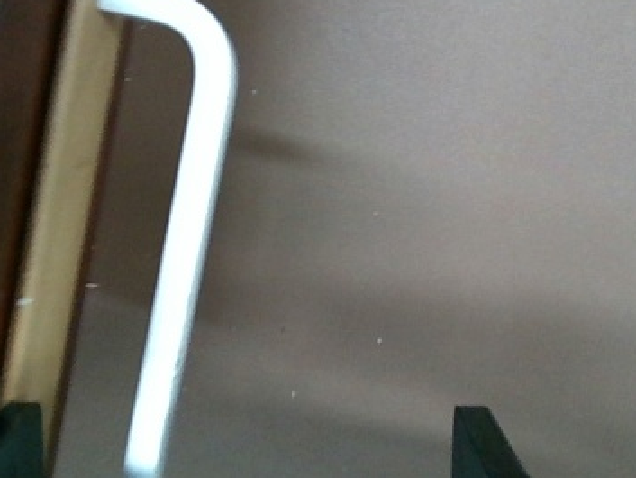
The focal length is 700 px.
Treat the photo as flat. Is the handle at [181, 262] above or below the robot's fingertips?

above

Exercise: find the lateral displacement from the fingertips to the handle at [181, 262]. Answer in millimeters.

left 13mm

